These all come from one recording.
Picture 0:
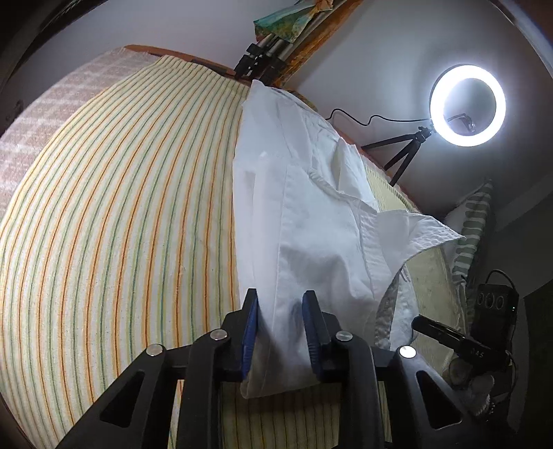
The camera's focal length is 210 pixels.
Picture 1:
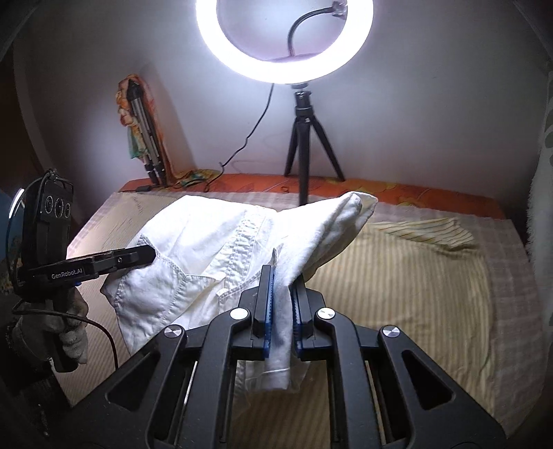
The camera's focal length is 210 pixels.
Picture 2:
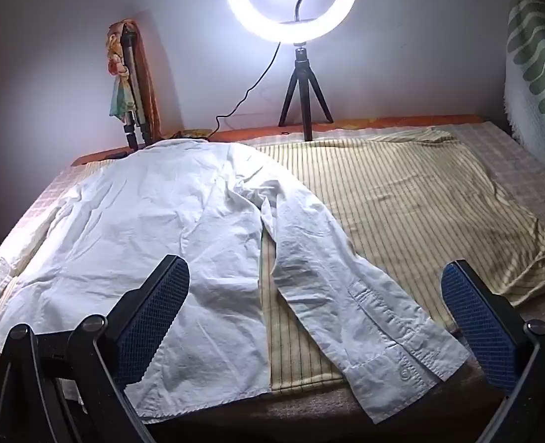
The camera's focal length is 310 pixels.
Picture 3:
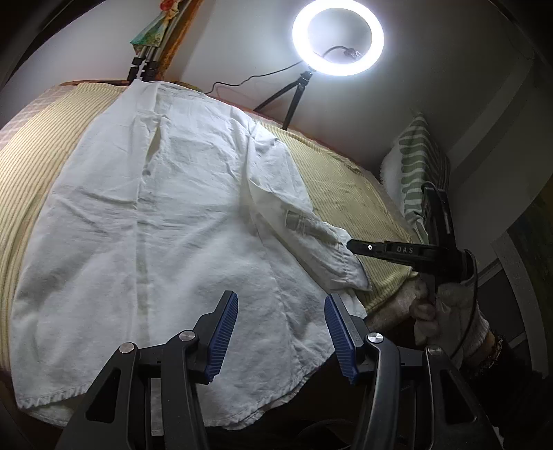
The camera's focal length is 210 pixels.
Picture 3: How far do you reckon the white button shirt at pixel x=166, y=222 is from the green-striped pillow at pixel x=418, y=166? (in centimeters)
Approx. 90.1 cm
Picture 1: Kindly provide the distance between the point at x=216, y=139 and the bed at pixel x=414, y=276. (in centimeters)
Approx. 50.3 cm
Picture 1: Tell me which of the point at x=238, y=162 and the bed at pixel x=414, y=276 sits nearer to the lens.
The bed at pixel x=414, y=276
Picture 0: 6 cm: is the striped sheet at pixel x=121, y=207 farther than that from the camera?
Yes
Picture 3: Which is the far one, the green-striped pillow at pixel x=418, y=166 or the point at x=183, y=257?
The green-striped pillow at pixel x=418, y=166
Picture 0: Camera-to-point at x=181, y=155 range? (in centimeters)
Approx. 15.9 cm
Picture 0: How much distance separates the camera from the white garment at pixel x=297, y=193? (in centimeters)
Approx. 15.4 cm
